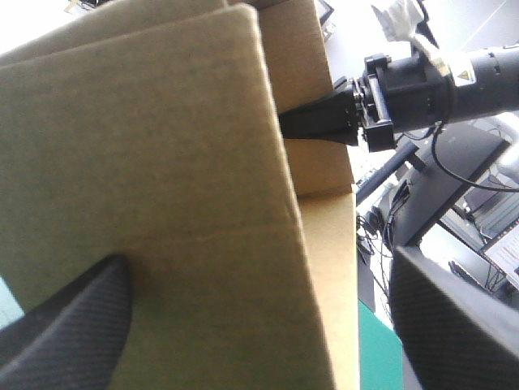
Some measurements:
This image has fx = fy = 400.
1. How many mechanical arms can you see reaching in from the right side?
Just one
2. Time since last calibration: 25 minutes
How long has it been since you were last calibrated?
It has been 25 minutes since my last calibration.
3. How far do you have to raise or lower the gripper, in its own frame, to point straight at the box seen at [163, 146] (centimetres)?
You need 4.2 centimeters up.
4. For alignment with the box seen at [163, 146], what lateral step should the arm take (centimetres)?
Probably 2.5 centimeters left.
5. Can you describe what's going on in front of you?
A large brown, cardboard-like object fills much of my view, with more brown cardboard-like surfaces behind it. A mechanical arm reaches in from the right, and blurry dark shapes sit at the bottom edge. There is a patch of teal-green low down, and the background is pale with some dark equipment and cables.
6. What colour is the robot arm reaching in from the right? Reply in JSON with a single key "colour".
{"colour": "black"}
